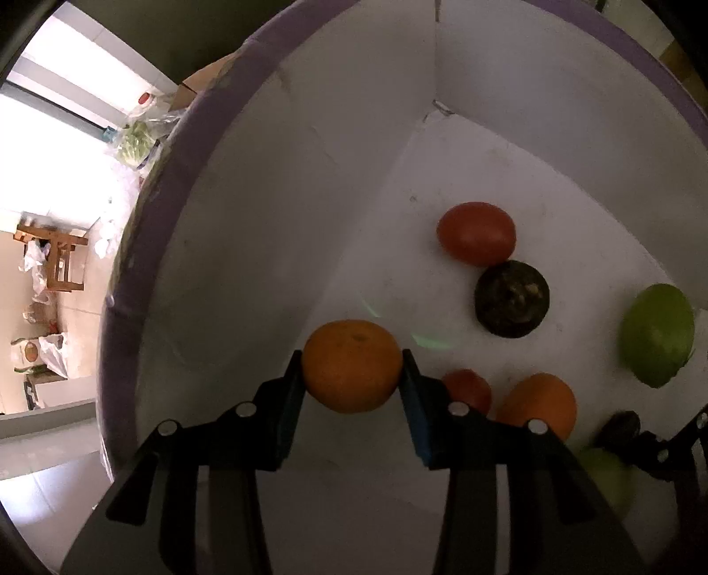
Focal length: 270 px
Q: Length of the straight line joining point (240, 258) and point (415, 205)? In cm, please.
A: 10.3 centimeters
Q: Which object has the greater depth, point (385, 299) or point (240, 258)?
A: point (385, 299)
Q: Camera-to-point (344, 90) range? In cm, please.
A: 8.7 centimeters
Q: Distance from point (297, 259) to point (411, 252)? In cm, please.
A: 6.4 centimeters
